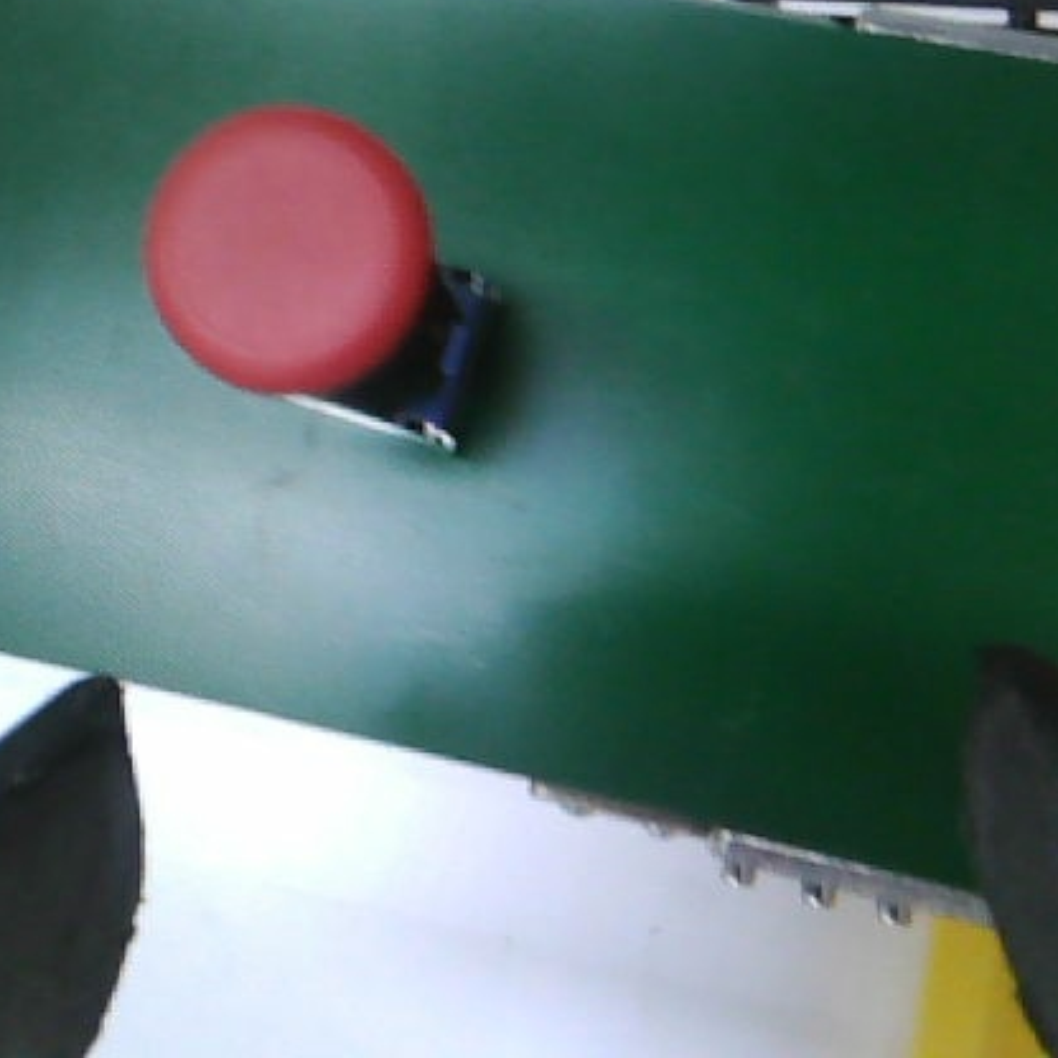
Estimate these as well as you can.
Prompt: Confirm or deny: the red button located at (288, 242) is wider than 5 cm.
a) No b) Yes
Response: a

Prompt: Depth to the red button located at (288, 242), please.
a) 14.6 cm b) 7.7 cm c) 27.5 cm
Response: a

